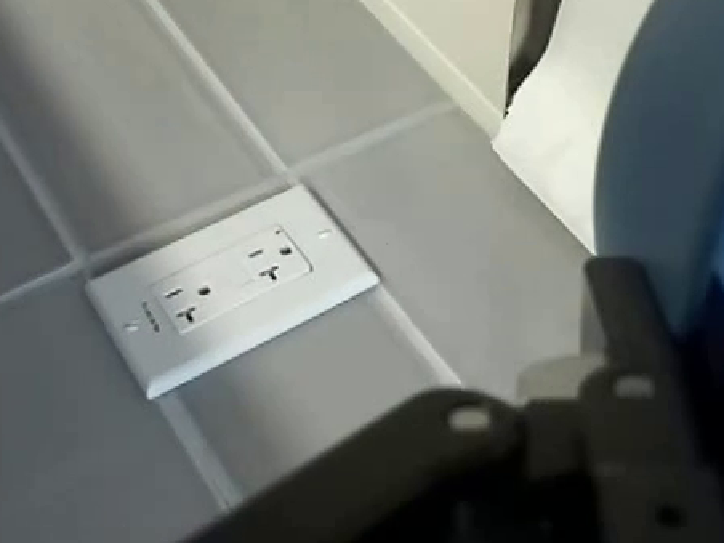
Range to pixel column 109, row 492?
Around 0.521 m.

camera to pixel column 683, row 447 distance pls
Close to 0.112 m.

Along the viewing direction, how far away is pixel column 530, row 457?
Depth: 0.123 m.

Is pixel column 415, row 490 in front of pixel column 490, row 146, as seen from the camera? True or false?
true

How far away from the viewer does pixel column 333, row 505 sit?
Around 0.108 m.

depth from camera for pixel column 144, row 462
Estimated at 0.530 m.

how far is it pixel column 144, row 462 to pixel column 530, row 457
Somewhere around 0.427 m.

how far away is pixel column 333, row 505 from pixel column 109, row 492
About 0.433 m.

